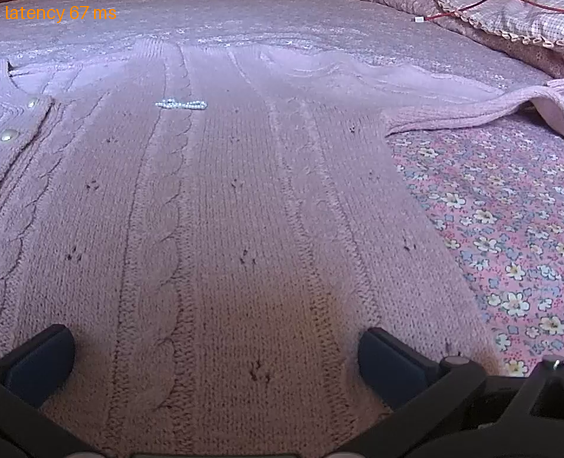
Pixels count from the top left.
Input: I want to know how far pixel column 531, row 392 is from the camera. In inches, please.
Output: Roughly 2.9 inches.
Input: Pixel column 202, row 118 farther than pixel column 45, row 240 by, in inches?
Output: Roughly 4.4 inches.
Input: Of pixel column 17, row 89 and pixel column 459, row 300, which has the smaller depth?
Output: Pixel column 459, row 300.
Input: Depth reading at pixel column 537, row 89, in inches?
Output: Roughly 12.7 inches.
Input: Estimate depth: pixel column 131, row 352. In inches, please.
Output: Roughly 5.3 inches.
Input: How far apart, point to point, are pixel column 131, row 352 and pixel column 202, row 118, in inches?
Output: Roughly 7.4 inches.
